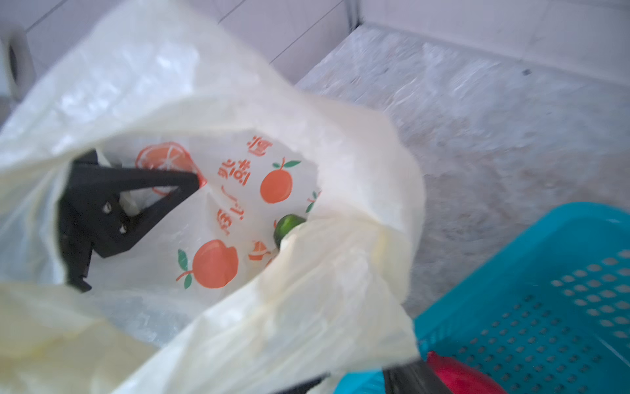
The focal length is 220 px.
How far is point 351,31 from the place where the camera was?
2.036 feet

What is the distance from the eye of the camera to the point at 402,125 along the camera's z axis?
40.5cm

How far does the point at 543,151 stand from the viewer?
1.012ft

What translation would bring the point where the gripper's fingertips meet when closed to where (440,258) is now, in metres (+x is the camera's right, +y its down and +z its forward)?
(0.178, 0.015, 0.199)

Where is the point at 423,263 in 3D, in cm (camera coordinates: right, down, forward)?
(15.9, 7.2, 29.9)

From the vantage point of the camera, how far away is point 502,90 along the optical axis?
36.7cm

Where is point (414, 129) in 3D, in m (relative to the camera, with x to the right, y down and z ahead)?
(0.192, -0.128, 0.394)

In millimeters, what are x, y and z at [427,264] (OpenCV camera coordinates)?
(162, 73, 297)

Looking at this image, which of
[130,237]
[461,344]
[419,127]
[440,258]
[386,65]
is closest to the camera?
[130,237]

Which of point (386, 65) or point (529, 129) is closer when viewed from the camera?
point (529, 129)

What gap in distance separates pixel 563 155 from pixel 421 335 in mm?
323

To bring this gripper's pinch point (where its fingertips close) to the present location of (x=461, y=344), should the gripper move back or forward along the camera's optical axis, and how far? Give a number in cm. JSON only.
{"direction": "forward", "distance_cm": 15.2}

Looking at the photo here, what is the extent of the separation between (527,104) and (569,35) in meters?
0.093

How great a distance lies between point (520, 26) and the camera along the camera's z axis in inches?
13.94

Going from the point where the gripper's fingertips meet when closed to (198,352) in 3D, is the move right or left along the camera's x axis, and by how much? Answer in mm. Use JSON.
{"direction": "left", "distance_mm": 31}

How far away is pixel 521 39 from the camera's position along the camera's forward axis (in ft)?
1.187

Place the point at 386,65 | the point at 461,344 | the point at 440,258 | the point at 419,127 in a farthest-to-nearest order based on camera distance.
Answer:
the point at 386,65
the point at 419,127
the point at 440,258
the point at 461,344

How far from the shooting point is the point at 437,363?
208mm

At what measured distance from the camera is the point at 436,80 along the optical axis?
42.3cm

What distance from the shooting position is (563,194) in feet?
0.918

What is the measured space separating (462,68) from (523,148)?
190 mm

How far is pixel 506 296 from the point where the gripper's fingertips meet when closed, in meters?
0.278

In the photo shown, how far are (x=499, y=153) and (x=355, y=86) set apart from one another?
30.0 centimetres

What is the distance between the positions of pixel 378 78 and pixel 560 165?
0.332 m

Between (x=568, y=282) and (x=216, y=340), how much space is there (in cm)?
33.2

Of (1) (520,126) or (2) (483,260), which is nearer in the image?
(2) (483,260)

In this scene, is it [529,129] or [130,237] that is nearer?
[130,237]
